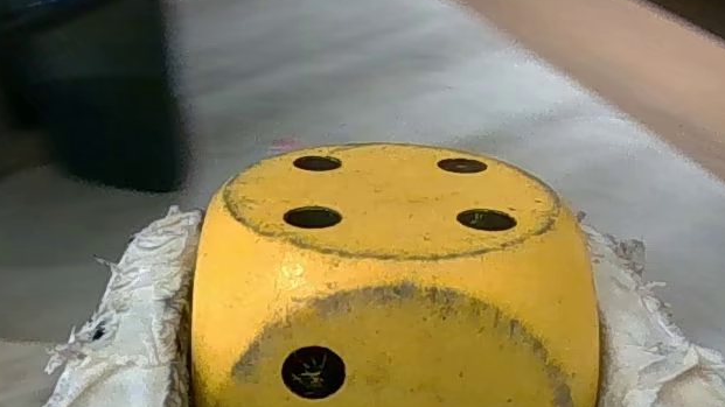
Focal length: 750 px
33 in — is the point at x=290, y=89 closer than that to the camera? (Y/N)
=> N
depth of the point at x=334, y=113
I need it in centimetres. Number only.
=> 133.8
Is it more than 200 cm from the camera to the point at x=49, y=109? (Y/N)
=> N
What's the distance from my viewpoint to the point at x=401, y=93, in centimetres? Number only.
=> 137.3
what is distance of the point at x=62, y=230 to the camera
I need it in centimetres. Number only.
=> 112.9
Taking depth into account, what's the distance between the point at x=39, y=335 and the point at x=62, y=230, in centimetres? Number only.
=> 21.7
